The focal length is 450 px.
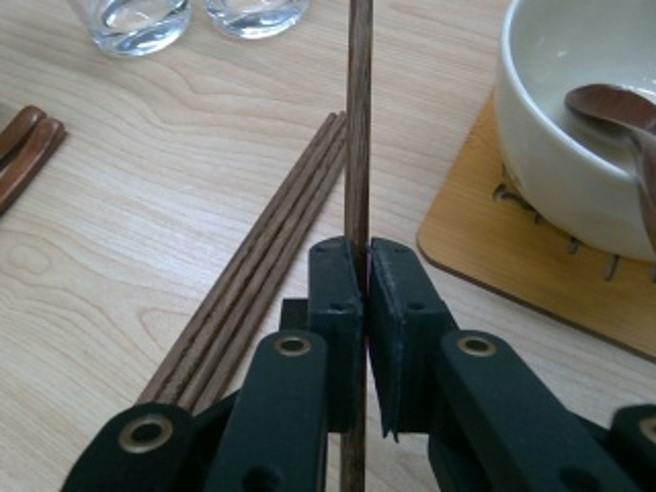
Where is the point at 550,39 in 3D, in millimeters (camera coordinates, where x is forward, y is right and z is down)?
(177, 88, -82)

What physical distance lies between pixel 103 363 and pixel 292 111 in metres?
0.148

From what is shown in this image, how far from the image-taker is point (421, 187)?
8.00 inches

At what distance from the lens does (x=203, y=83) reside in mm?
247

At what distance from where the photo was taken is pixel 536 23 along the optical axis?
0.166 m

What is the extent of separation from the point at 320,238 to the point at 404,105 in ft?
0.284

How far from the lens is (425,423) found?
79mm

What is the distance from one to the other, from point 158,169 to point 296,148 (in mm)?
70

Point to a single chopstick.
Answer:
(357,124)

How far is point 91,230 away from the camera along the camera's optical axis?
207 mm

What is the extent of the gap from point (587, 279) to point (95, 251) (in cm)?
20.9

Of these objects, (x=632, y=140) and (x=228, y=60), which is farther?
(x=228, y=60)

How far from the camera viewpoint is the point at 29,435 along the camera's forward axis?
165 mm

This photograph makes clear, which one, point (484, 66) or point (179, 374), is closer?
point (179, 374)

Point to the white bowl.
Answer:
(601, 154)

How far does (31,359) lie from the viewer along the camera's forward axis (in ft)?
0.588

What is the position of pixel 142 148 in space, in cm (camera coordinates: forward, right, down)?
(22.8, -9.6, -5.1)

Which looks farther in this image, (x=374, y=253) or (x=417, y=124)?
(x=417, y=124)

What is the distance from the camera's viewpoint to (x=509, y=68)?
13.7 cm
